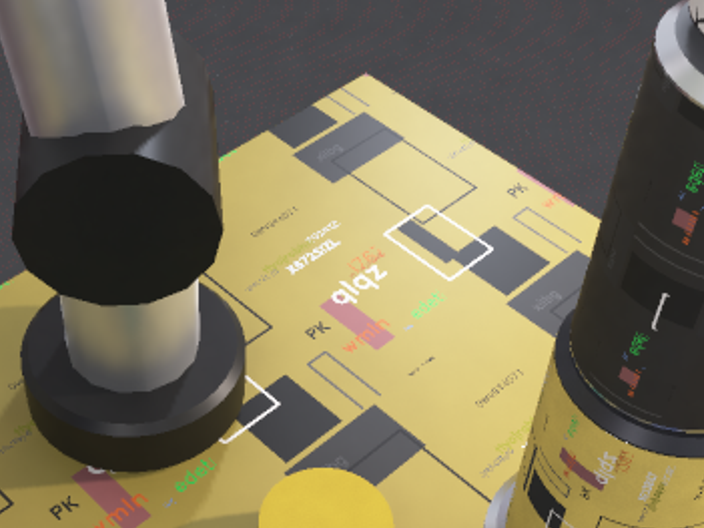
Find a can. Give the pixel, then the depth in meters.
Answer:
(620, 498), 0.420 meters

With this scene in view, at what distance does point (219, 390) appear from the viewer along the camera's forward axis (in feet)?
1.927

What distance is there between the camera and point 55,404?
0.574 m

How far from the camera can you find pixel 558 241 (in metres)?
0.725

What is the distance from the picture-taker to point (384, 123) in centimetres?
79.0

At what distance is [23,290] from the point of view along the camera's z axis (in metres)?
0.670

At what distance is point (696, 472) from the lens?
406 mm

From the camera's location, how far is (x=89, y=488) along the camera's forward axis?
584 mm
